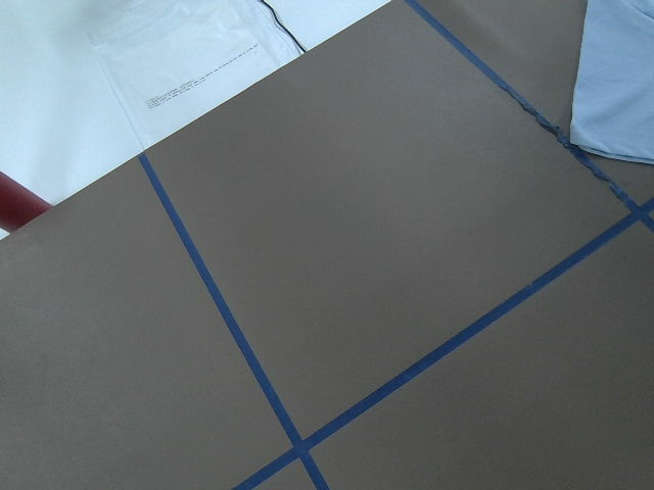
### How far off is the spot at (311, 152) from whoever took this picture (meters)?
0.559 meters

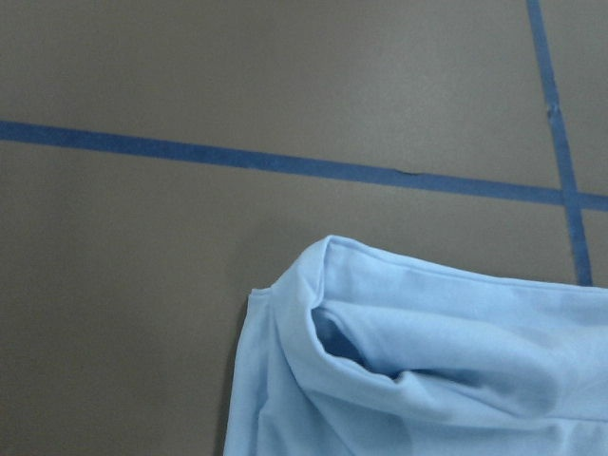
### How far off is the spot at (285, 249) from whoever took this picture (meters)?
0.211 meters

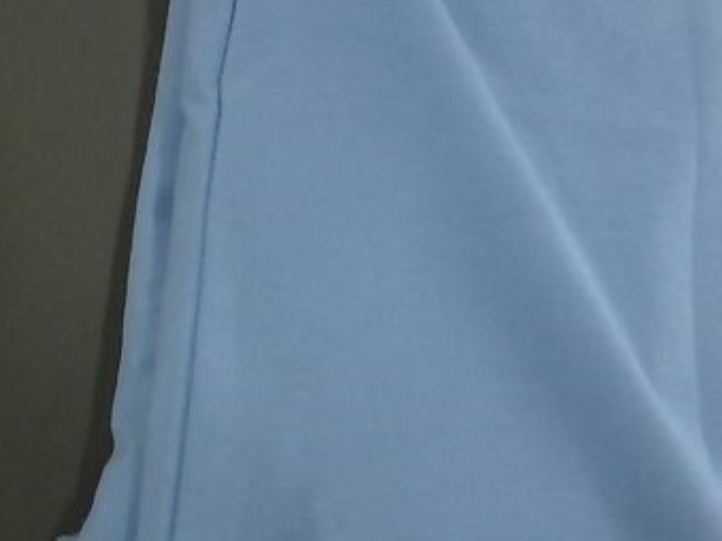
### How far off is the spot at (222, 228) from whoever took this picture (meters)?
0.225 meters

